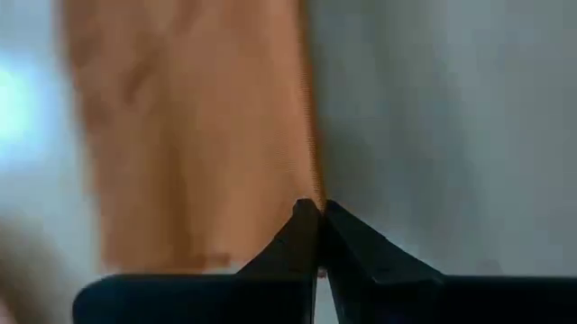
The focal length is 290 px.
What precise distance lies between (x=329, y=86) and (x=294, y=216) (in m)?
0.069

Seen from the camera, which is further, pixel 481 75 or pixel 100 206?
pixel 100 206

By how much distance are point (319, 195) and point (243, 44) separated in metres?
0.079

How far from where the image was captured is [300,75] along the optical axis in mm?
133

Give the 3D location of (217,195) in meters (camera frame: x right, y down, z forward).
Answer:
(-0.036, 0.015, 0.144)

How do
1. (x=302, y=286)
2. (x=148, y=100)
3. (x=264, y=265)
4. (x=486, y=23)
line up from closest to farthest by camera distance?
(x=302, y=286), (x=264, y=265), (x=486, y=23), (x=148, y=100)

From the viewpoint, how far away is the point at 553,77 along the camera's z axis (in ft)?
0.393

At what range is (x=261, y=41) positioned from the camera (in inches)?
5.36

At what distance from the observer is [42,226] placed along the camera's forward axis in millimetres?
160

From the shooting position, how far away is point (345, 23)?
0.430 feet

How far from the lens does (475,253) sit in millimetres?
127

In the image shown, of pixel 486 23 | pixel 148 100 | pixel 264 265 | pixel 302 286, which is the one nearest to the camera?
pixel 302 286

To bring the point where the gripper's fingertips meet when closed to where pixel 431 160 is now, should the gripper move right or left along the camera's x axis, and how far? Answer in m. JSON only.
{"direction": "right", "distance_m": 0.052}

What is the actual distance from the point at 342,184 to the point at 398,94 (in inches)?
1.85

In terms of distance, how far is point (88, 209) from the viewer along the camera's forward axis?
0.155 m

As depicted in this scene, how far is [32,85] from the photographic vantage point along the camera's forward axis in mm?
156

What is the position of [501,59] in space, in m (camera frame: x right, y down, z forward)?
(0.089, -0.044, 0.122)

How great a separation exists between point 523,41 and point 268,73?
109 millimetres

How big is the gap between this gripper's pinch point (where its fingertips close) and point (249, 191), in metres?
0.043

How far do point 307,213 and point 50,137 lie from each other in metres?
0.152

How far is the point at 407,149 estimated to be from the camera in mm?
129

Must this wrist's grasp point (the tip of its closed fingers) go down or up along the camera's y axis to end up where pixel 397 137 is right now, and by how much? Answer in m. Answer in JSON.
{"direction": "up", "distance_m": 0.031}

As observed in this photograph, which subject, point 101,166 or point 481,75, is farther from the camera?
point 101,166

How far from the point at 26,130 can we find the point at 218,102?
4.39 inches

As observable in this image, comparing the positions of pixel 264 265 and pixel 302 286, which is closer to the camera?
pixel 302 286

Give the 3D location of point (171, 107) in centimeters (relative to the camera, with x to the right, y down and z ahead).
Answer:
(-5.9, -2.9, 14.5)

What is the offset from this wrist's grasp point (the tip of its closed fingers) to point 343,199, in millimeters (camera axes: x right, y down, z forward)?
(14, -3, 25)
